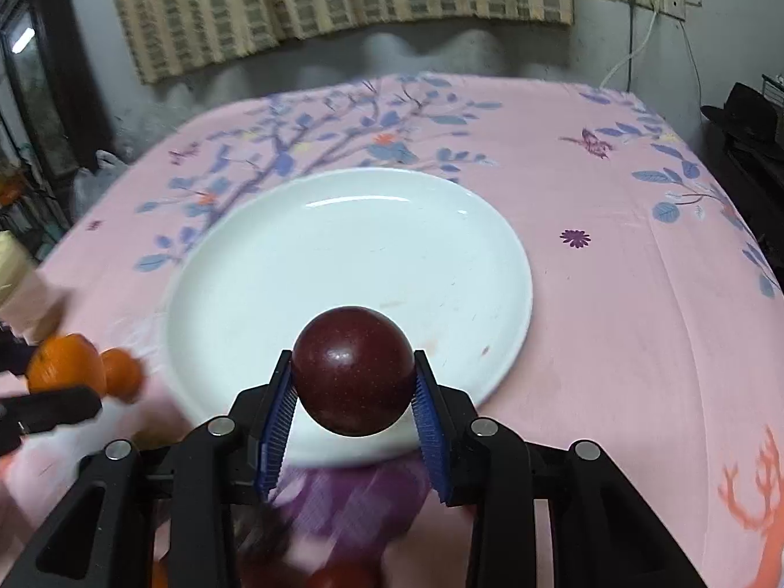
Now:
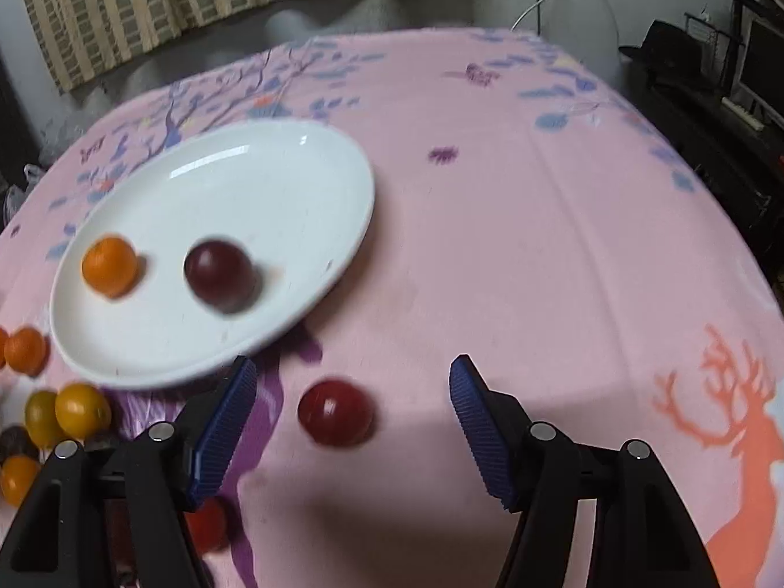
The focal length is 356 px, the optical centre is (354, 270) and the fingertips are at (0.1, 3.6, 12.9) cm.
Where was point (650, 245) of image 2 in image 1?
[736, 349]
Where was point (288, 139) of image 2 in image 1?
[427, 195]
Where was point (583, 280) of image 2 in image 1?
[686, 381]
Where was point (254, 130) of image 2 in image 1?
[386, 177]
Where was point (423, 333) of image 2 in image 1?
[565, 421]
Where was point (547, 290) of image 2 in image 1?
[659, 389]
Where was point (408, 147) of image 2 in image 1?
[541, 222]
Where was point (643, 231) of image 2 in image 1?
[732, 335]
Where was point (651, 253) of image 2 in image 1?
[735, 357]
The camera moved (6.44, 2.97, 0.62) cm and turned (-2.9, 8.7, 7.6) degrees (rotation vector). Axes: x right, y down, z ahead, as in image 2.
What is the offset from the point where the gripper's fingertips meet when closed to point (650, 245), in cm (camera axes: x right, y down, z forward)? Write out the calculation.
In image 1: (736, 349)
Lens distortion: too large to triangulate
Depth by eye ~ 16.3 cm
Right of the camera ~ 18.4 cm
Down from the camera ~ -1.6 cm
Offset = (right, down, depth) - fingertips = (18.4, -1.6, 16.3) - (0.1, 3.6, 12.9) = (18.3, -5.2, 3.4) cm
If I closed now, would that point be between the fingertips? no
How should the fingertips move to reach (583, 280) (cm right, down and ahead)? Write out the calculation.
In image 1: (686, 381)
Lens distortion: too large to triangulate
Depth by eye ~ 16.4 cm
Right of the camera ~ 12.5 cm
Down from the camera ~ 0.5 cm
Offset = (right, down, depth) - fingertips = (12.5, 0.5, 16.4) - (0.1, 3.6, 12.9) = (12.4, -3.1, 3.5) cm
If I closed now, would that point be between the fingertips? no
